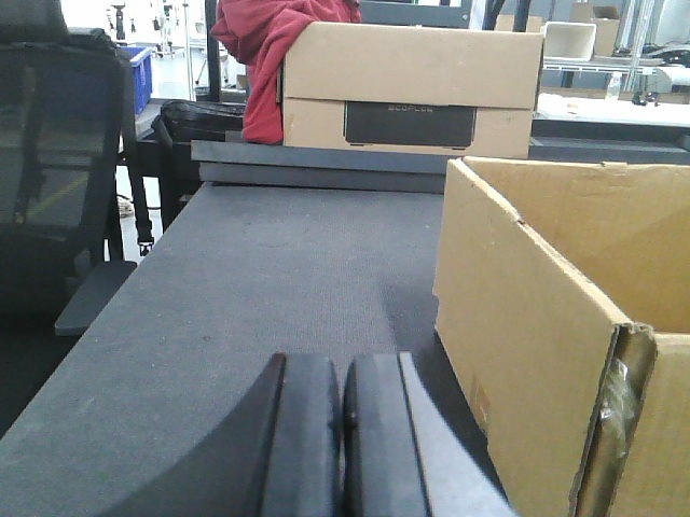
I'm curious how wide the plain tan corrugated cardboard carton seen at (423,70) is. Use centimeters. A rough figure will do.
I'd estimate 21 cm.
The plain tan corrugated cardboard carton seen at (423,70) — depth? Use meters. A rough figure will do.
That's 0.93 m.
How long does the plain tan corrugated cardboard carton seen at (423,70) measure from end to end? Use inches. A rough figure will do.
It measures roughly 18 in.
